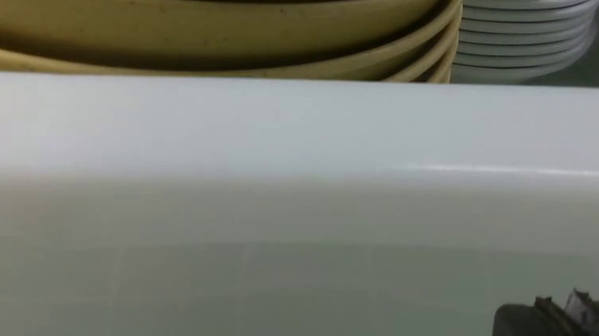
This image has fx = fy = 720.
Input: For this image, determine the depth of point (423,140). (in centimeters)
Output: 13.1 cm
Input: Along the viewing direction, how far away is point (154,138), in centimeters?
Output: 12.9 cm
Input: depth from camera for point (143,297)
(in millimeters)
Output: 162 mm
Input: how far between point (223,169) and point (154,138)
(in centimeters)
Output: 1.4 cm
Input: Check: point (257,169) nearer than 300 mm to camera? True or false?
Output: true
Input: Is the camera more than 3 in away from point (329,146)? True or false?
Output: true
